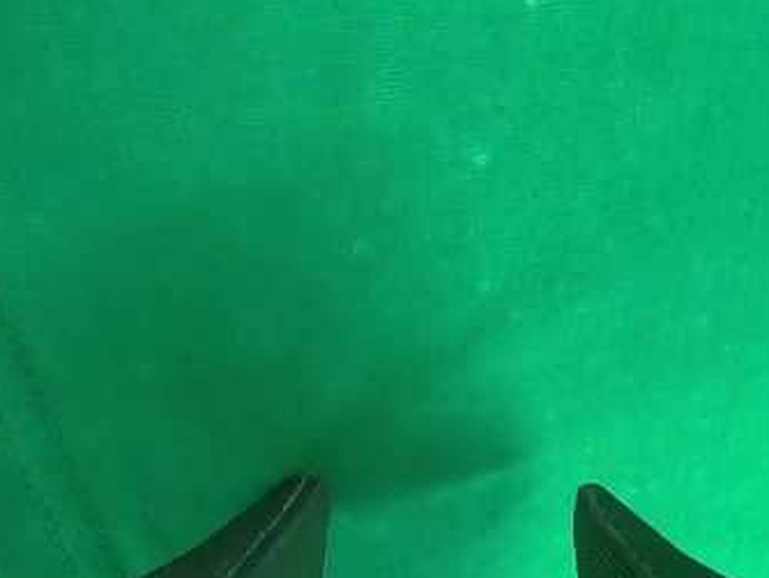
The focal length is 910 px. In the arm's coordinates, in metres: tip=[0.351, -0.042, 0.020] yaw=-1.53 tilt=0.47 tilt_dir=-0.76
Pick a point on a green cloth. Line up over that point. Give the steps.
Green cloth: pixel (735, 176)
Going straight down, the gripper lands at: (425, 472)
Gap right in the image ≈ 0.053 m
Gap up in the image ≈ 0.046 m
Image right, in the arm's axes = (cos(yaw), sin(yaw)) = (cos(-1.53), sin(-1.53)) = (0.041, -0.999)
Image up, in the arm's axes = (-sin(yaw), cos(yaw)) = (0.999, 0.041)
Move = gap right × image right + gap up × image up = 0.053 × (0.041, -0.999) + 0.046 × (0.999, 0.041) = (0.048, -0.051) m
New position = tip + move = (0.351, -0.042) + (0.048, -0.051) = (0.399, -0.093) m
Distance to move = √(0.048² + (-0.051)²) = 0.070 m
Lined up before the move (within 0.02 m)? 0.070 ≥ 0.02, so no
